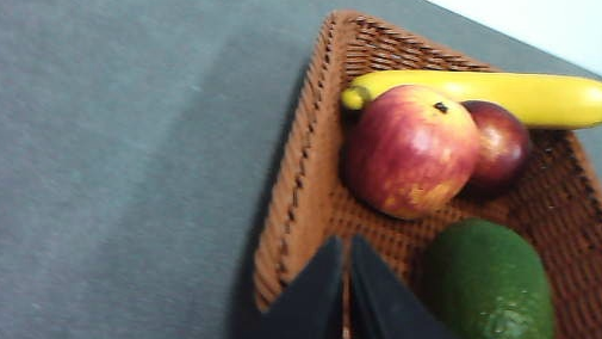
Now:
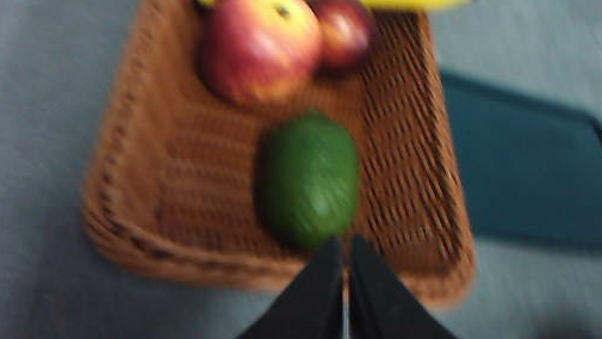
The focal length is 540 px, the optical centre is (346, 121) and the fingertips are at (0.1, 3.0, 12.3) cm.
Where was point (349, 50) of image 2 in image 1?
[504, 160]
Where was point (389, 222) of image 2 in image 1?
out of view
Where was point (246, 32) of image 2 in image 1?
[406, 126]
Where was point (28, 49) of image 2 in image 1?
[179, 145]
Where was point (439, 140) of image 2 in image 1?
out of view
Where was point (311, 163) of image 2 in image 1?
[494, 267]
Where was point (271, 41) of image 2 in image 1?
[432, 136]
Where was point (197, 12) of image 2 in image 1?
[342, 123]
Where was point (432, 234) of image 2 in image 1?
out of view
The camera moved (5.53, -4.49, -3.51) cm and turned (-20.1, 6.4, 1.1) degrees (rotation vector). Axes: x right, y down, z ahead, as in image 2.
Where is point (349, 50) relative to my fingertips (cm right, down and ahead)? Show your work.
Match in image 1: (504, 160)
Lens distortion: small
With the camera's turn undone = (504, 160) rotated by (20.1, -6.4, -1.1) degrees = (443, -35)
Parallax in x = 443 - 349 = 94 px
Pixels from centre = 443 - 346 = 97 px
Depth = (focal length * move right - pixels from centre * move ahead) / parallax = (540 * 5.53 - 97 * (-3.51)) / 94 = (2986.2 - (-340.47)) / 94 = 3326.67 / 94 = 35.4 cm
Right of the camera = (x - centre x) * depth / focal length = (349 - 346) * 35.4 / 540 = 0.2 cm
Down from the camera = (y - centre y) * depth / focal length = (50 - 121) * 35.4 / 540 = -4.7 cm
Offset = (right, down, depth) - fingertips = (0.2, -4.7, 35.4) - (0.1, 3.0, 12.3) = (0.1, -7.7, 23.1) cm
Between the fingers? no
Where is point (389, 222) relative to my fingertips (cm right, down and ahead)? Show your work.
Match in image 1: out of view, so can't triangulate
Estimated depth: about 33.5 cm
Right of the camera = (x - centre x) * depth / focal length = (389 - 346) * 33.5 / 540 = 2.7 cm
Down from the camera = (y - centre y) * depth / focal length = (222 - 121) * 33.5 / 540 = 6.3 cm
Offset = (right, down, depth) - fingertips = (2.7, 6.3, 33.5) - (0.1, 3.0, 12.3) = (2.6, 3.3, 21.2) cm
Between the fingers? no
